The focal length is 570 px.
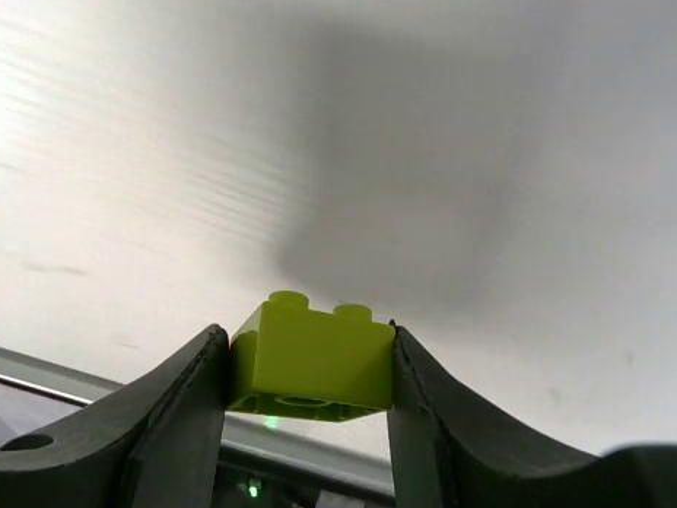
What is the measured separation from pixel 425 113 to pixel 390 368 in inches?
2.16

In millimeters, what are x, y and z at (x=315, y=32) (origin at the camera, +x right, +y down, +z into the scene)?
(-4, -42, 109)

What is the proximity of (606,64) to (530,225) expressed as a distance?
0.046 metres

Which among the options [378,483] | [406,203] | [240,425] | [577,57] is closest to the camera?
[577,57]

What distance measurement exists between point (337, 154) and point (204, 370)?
0.057 m

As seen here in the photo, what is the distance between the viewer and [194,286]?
196 millimetres

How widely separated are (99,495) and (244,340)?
0.067 m

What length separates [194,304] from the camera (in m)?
0.206

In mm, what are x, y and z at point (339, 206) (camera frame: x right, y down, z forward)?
(0, -12, 148)

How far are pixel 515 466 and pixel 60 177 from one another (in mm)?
146

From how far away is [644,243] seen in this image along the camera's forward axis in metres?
0.138

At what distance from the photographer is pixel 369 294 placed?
0.179 m

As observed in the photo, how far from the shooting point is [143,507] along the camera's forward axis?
7.6 centimetres

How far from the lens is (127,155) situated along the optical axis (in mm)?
147

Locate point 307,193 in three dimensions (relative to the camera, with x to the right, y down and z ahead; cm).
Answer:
(-0.8, -1.5, 14.6)

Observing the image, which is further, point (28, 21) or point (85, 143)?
point (85, 143)

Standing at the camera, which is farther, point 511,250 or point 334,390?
point 511,250

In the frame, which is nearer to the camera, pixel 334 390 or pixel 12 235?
pixel 334 390

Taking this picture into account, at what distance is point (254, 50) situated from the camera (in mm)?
114

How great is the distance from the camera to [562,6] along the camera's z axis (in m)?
0.096

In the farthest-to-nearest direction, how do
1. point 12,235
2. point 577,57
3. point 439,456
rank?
point 12,235, point 577,57, point 439,456

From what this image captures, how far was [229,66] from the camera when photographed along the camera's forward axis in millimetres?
119

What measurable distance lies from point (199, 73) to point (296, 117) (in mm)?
22
